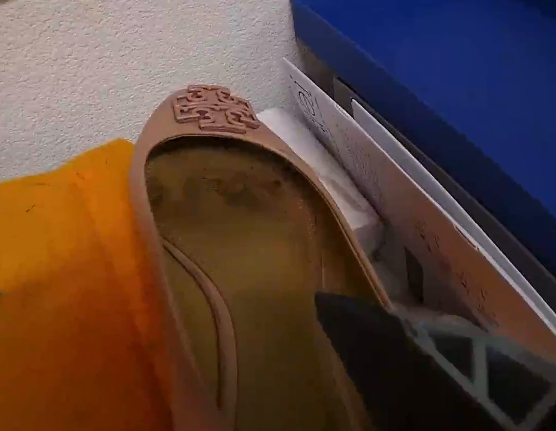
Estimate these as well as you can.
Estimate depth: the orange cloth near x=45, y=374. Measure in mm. ~163 mm
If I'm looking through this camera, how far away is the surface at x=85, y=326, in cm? ~17.9 cm
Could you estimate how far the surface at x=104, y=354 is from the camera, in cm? ~17.2 cm
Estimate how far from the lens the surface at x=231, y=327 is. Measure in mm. ~172 mm
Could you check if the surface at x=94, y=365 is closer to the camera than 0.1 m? no
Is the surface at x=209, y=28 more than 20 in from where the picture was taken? no
